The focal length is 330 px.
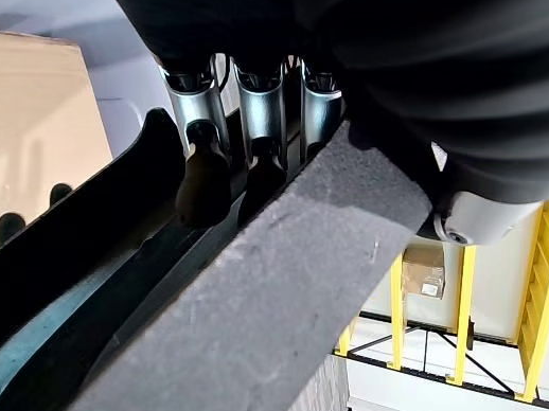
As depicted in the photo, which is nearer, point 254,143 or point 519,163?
point 519,163

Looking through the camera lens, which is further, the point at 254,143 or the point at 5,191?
the point at 5,191

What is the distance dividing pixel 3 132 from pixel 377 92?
425 millimetres

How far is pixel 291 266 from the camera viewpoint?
0.08 m

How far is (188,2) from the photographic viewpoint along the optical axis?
7.3 cm

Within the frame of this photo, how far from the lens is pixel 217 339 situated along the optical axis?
0.07 meters

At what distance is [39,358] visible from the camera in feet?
0.32

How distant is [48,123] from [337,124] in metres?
0.42

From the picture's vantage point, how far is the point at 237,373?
6.9 cm

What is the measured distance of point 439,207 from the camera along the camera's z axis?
94mm

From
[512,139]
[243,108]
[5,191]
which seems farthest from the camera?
[5,191]

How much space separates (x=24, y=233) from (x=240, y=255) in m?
0.09

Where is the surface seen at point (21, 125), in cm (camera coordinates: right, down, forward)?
(-27.5, -8.7, 37.7)

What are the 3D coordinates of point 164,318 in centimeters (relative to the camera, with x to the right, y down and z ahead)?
(-2.3, 2.4, 6.9)

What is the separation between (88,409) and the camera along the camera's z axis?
0.199ft

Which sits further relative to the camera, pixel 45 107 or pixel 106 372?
pixel 45 107

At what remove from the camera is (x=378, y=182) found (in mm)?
92

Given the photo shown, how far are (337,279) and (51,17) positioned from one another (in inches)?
18.96

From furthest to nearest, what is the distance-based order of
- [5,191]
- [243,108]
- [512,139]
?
[5,191] → [243,108] → [512,139]

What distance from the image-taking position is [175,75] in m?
0.10

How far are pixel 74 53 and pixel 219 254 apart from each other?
474 millimetres

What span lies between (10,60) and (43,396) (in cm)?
39.9

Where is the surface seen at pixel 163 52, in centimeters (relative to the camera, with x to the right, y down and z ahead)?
(-2.9, -4.1, 9.1)
